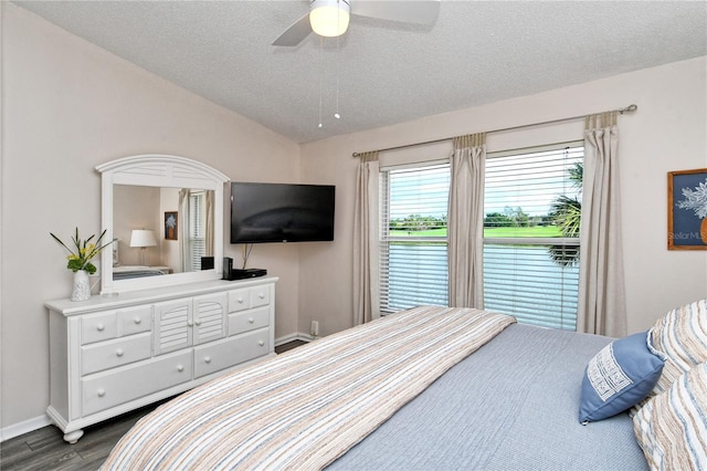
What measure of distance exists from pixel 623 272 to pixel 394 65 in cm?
216

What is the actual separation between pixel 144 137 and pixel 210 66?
2.65 ft

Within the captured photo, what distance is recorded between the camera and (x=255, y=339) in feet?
11.3

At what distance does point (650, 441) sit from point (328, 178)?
12.0 feet

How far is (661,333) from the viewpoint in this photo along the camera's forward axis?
4.75 feet

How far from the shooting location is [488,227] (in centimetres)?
319

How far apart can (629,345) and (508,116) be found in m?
2.26

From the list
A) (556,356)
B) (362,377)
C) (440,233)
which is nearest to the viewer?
(362,377)

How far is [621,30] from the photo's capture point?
215 centimetres

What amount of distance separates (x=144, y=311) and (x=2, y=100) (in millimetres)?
1603

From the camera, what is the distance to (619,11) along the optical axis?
2.02 meters

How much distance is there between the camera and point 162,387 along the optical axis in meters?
2.78

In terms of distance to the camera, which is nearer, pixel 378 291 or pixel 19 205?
pixel 19 205

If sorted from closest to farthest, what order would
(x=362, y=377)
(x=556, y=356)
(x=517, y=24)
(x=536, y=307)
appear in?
(x=362, y=377) < (x=556, y=356) < (x=517, y=24) < (x=536, y=307)

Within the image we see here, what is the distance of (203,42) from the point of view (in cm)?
265

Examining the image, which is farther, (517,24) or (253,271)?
(253,271)

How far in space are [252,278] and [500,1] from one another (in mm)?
2861

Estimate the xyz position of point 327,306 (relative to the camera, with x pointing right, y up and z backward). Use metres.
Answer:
(-0.30, -0.82, -4.29)

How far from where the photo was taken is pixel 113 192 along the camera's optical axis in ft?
9.36

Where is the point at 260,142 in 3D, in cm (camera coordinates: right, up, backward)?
(-101, 101, -406)

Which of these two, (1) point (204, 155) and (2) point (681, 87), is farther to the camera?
(1) point (204, 155)

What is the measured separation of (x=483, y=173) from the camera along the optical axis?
315 cm

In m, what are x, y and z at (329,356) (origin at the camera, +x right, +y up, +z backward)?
(-0.10, -0.52, -1.61)
